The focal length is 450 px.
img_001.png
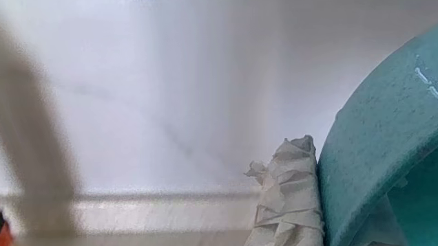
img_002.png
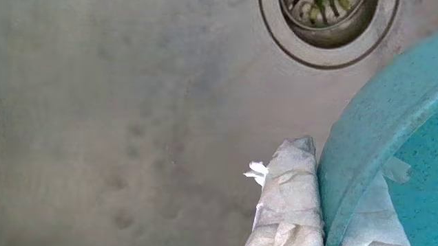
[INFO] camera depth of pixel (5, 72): 12 inches
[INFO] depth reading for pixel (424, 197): 7 inches
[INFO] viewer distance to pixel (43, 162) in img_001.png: 18 inches
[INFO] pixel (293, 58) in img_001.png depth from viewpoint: 15 inches
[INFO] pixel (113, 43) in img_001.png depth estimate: 15 inches
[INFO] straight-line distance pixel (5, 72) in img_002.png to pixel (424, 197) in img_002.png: 10 inches
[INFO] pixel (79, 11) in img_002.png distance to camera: 12 inches
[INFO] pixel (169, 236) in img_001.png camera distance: 19 inches
